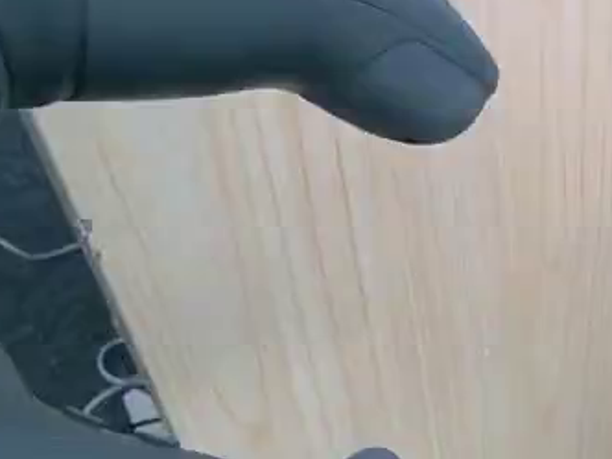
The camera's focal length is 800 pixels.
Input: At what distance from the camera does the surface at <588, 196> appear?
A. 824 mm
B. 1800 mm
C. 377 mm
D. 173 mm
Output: C
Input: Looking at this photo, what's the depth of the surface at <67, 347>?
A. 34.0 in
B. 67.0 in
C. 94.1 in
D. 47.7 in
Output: D
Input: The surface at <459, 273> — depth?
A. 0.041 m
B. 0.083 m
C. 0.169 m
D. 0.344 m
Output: D
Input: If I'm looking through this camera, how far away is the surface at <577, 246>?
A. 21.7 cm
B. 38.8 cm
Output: B
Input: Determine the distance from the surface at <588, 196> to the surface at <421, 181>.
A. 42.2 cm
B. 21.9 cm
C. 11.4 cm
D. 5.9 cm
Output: C
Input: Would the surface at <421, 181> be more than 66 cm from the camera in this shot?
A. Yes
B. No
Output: B
